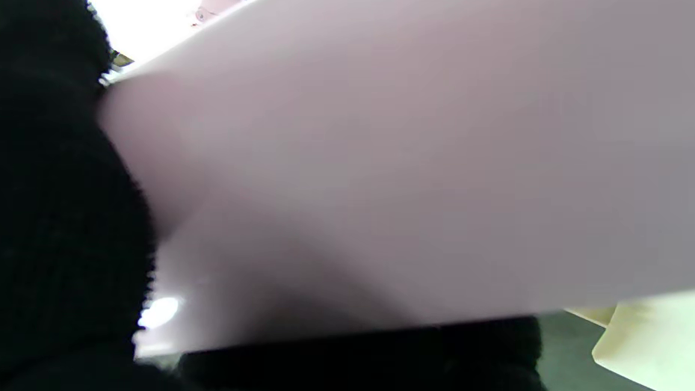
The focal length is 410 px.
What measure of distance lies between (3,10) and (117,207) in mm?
44

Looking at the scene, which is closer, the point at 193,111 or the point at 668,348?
the point at 193,111

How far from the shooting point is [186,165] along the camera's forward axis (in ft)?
0.23

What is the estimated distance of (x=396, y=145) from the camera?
6.4cm

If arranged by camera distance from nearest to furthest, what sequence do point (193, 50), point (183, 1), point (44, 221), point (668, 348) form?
1. point (44, 221)
2. point (193, 50)
3. point (183, 1)
4. point (668, 348)

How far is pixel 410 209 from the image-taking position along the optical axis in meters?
0.07

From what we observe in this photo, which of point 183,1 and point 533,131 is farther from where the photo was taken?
point 183,1

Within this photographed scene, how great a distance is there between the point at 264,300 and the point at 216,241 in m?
0.01

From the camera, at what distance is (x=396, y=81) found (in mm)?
62

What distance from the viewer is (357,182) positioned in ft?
0.22

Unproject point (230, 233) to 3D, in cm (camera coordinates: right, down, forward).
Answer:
(-2.1, 0.7, 7.2)

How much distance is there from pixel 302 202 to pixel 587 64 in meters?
0.04

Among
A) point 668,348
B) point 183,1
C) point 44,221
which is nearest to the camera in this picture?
point 44,221

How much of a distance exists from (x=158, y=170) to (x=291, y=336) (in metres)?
0.04

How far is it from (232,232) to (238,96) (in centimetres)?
2.4

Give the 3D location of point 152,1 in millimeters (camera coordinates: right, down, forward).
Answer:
(-211, -211, 414)

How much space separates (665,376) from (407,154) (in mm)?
550

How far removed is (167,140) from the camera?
0.223ft

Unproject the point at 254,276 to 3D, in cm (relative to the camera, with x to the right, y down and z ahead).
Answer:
(-1.8, 1.5, 7.6)

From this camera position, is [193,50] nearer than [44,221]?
No

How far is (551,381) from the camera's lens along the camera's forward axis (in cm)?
52.2

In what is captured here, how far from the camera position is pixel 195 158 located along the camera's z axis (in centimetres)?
6.8

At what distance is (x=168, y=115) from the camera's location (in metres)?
0.07
